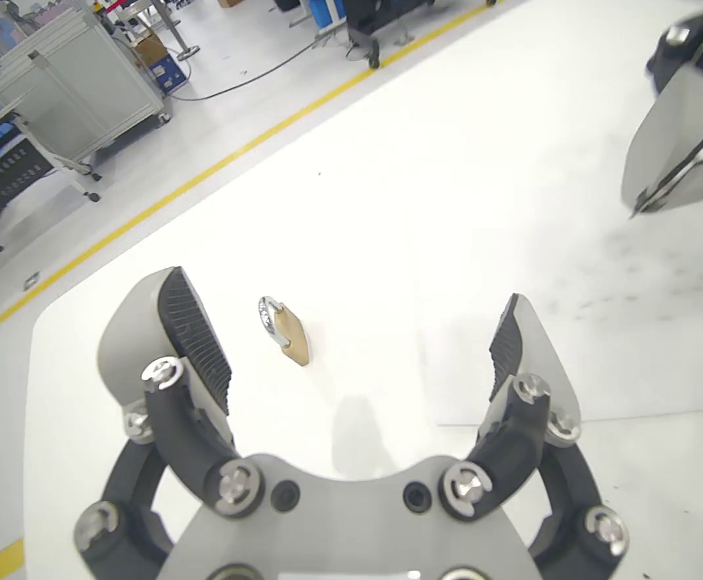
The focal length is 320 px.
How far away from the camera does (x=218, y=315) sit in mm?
303

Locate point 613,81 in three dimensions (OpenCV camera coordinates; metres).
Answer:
(0.282, -0.223, 0.303)

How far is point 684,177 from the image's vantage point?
0.329ft

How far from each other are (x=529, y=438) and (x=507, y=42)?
517 millimetres

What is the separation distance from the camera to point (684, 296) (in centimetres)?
19.1

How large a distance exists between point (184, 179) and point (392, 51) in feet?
5.001

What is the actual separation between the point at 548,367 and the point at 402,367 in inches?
5.67

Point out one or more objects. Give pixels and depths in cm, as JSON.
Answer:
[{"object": "small brass padlock", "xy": [290, 333], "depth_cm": 24.1}]

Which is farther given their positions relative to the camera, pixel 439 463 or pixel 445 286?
pixel 445 286

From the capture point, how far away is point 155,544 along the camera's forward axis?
6.4 centimetres

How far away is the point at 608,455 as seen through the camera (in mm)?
169

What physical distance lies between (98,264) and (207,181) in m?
0.753

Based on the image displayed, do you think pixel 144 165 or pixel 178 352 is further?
pixel 144 165

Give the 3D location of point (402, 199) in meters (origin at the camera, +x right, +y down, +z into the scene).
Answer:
(0.050, -0.089, 0.306)

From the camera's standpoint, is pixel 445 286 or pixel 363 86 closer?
pixel 445 286

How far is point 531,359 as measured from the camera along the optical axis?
0.296 ft

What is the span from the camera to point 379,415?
0.711ft

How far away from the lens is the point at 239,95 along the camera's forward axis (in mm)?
2234
